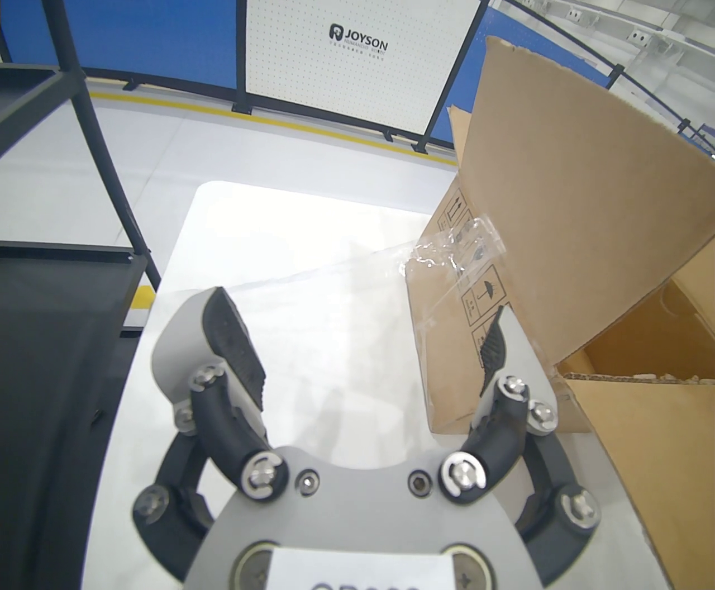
Prompt: Compared with the spot at [177, 183], is the spot at [418, 352] closer to the camera? (yes/no)
Response: Yes

Prompt: Depth estimate for the spot at [385, 61], please. (Unit: m)
Response: 1.832

Prompt: What is the direct line distance between the spot at [103, 379] and the spot at [385, 61], in m?
Response: 2.369

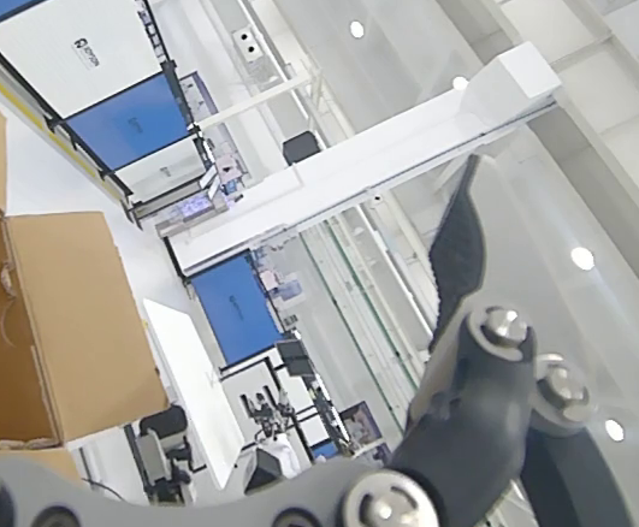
Prompt: Compared with the spot at [441, 81], is the spot at [332, 253] closer to the camera? (yes/no)
Response: No

Prompt: Depth estimate for the spot at [324, 268], please. (Unit: m)
Response: 7.284

Prompt: What is the direct line distance between the spot at [441, 81] and the spot at [601, 171], in m?
Response: 1.575

